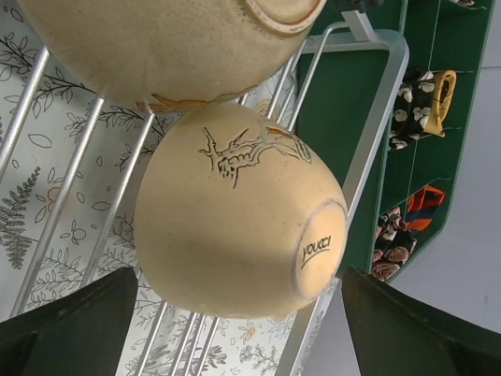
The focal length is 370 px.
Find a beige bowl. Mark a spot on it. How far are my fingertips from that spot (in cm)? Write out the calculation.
Where the fingertips would meet: pixel (238, 275), depth ≈ 14.9 cm
Beige bowl: pixel (239, 223), depth ≈ 14.4 cm
Forward = object depth - fingertip depth = 14.4 - 14.9 = -0.5 cm
Right of the fingertips ≈ 0.1 cm
Down from the fingertips ≈ -2.1 cm
Total distance = √(forward² + right² + down²) = √((-0.5)² + 0.1² + (-2.1)²) = 2.2 cm
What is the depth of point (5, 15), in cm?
14.5
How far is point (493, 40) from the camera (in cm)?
45.1
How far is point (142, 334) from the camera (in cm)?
24.4
